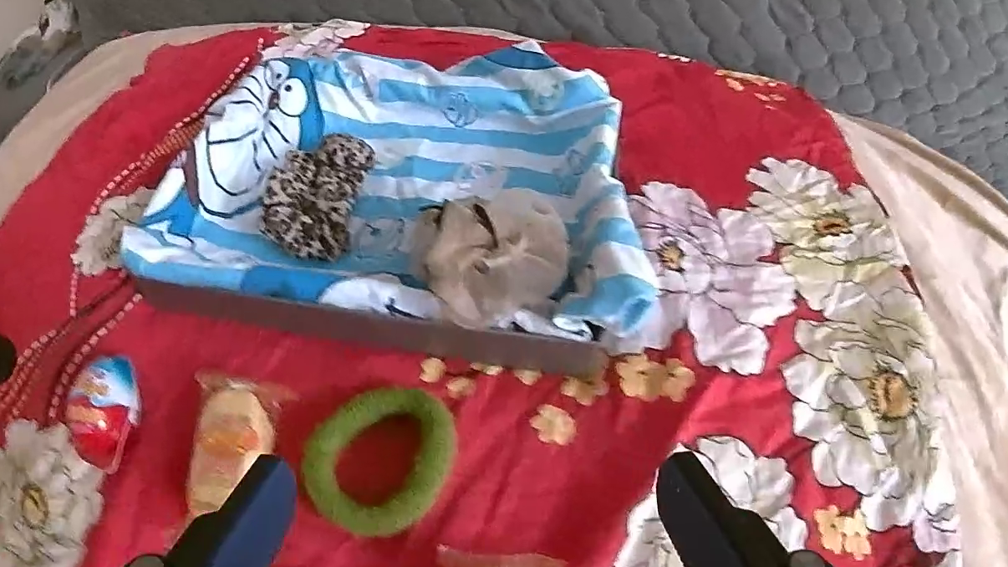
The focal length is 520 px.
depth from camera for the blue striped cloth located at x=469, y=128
About 39.7 cm from the camera.
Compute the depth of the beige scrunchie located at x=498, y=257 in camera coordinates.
The beige scrunchie located at x=498, y=257 sits about 25.6 cm away.
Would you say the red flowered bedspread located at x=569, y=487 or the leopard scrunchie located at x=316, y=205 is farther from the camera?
The leopard scrunchie is the more distant one.
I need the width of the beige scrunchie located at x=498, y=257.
Looks like 7.6 cm.
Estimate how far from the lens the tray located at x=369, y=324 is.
Roughly 27.4 cm.
